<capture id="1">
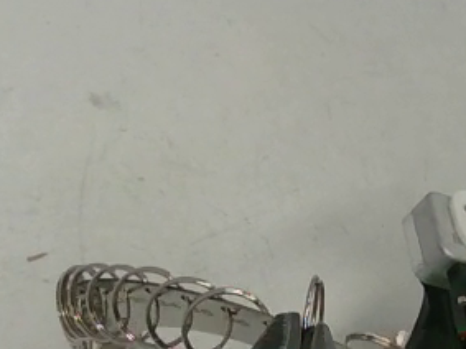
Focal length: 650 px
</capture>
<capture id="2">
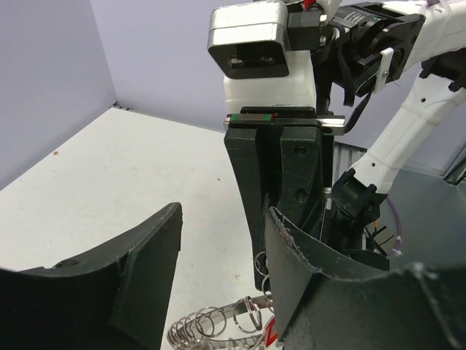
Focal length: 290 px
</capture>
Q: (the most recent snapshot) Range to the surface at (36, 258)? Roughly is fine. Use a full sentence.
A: The estimated depth of the surface at (36, 258) from the camera is 54 centimeters.
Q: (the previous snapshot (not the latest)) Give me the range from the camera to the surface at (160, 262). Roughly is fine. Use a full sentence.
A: The surface at (160, 262) lies at roughly 45 centimeters from the camera.
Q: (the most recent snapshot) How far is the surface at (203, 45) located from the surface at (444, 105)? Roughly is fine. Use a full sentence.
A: In the real scene, the surface at (203, 45) and the surface at (444, 105) are separated by 58 centimeters, point to point.
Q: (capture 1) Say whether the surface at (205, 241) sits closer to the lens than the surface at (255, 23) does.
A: yes
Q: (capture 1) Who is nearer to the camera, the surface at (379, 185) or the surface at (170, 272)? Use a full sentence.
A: Of the surface at (379, 185) and the surface at (170, 272), the one in front from the camera's view is the surface at (170, 272).
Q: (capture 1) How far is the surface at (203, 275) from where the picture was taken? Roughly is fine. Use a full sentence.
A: The surface at (203, 275) sits 45 centimeters from the camera.
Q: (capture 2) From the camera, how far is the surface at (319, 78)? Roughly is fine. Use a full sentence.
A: The surface at (319, 78) sits 23 centimeters from the camera.
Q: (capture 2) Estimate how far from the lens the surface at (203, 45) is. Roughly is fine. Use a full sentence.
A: The surface at (203, 45) appears at a camera distance of 76 centimeters.
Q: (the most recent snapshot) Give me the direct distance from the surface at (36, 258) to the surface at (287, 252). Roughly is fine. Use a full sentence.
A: The actual distance between the surface at (36, 258) and the surface at (287, 252) is close to 61 centimeters.
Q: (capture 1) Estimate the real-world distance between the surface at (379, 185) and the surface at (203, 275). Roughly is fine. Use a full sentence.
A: The surface at (203, 275) lies at a distance from the surface at (379, 185) of about 18 centimeters.
